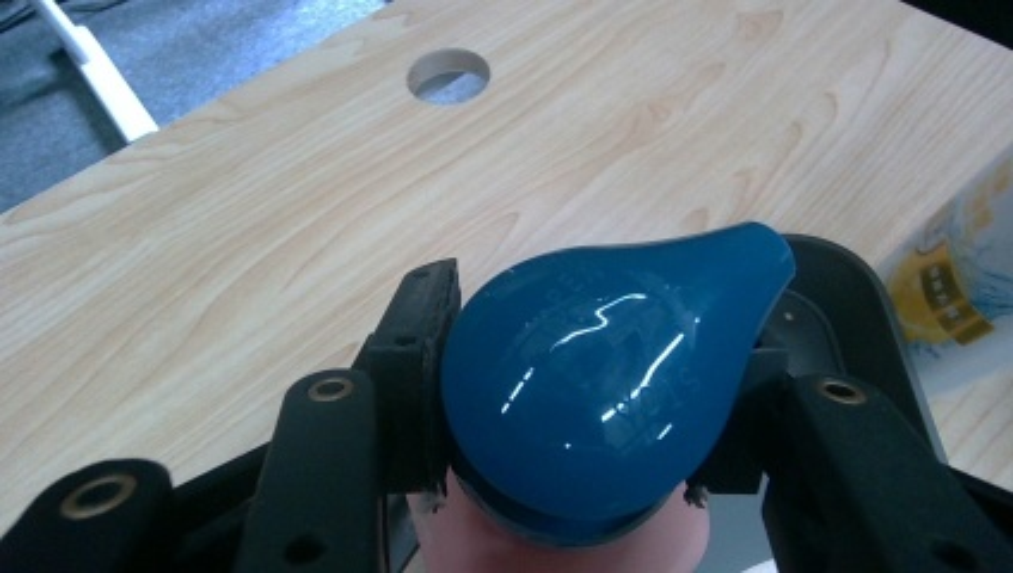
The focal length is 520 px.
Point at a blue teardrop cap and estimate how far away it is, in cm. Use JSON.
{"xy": [603, 337], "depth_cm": 7.1}
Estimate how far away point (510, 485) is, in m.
0.069
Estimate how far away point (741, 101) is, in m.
0.289
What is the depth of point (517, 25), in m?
0.329
